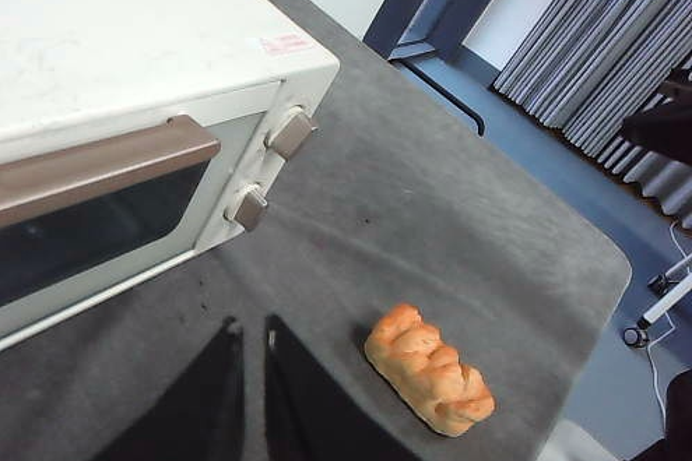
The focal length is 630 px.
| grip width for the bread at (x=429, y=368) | 5.6 cm |
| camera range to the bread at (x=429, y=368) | 47.7 cm |
